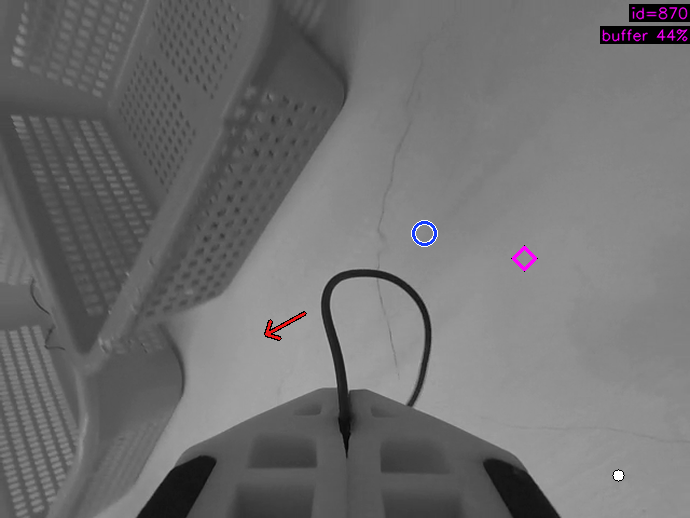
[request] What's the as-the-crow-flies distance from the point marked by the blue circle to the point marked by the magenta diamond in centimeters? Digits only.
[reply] 5.5
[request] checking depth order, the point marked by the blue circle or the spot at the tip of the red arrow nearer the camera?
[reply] point marked by the blue circle
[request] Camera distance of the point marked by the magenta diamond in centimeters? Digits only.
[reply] 20.1
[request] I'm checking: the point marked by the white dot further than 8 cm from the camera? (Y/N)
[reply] Y
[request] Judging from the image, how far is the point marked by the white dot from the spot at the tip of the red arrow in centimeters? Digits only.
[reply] 22.1
